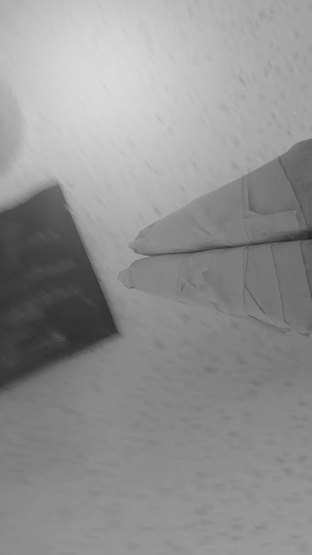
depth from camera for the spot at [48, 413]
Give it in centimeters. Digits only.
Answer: 16.9
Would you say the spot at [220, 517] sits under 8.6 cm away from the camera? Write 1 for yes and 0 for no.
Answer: 0
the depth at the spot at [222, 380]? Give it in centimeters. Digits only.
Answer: 16.0
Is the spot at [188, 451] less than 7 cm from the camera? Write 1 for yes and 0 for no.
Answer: 0
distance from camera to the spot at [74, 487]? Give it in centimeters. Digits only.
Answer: 16.3
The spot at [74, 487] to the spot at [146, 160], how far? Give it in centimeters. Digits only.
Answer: 16.1
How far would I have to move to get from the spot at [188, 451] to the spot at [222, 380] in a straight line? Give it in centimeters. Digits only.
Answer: 3.6
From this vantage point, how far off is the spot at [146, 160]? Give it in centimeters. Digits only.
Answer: 17.9
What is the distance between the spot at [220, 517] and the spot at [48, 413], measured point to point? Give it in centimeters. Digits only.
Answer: 9.2
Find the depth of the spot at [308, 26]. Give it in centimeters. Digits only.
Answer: 17.5
